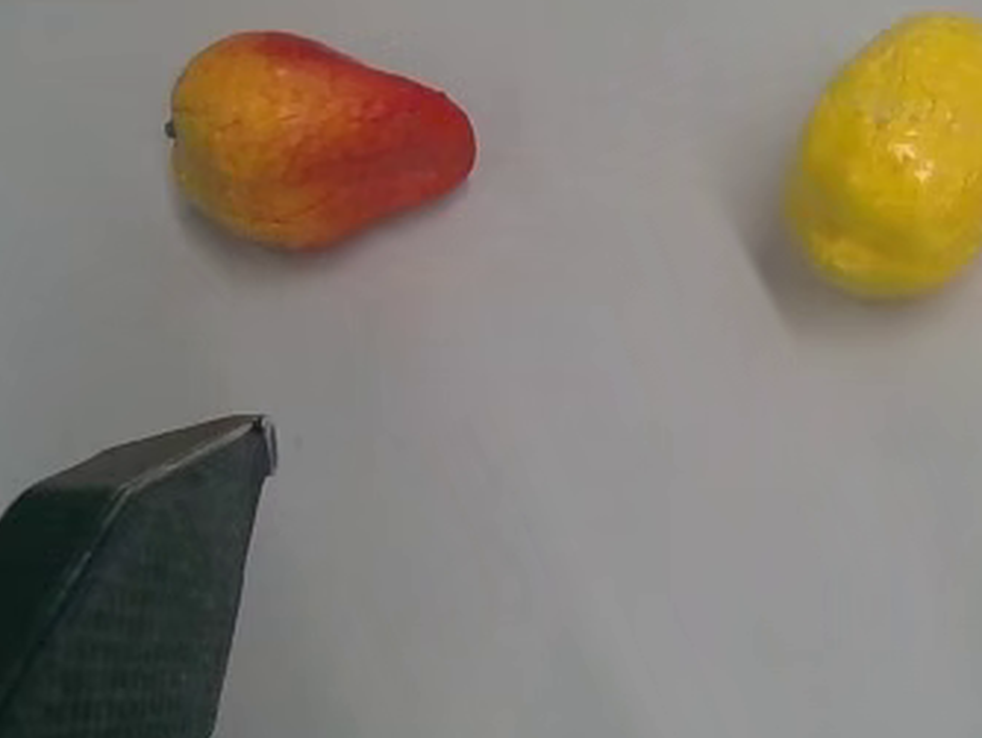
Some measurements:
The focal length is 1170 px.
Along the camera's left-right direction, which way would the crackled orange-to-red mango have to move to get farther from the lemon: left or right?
left
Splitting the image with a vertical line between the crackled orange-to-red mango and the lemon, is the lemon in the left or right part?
right
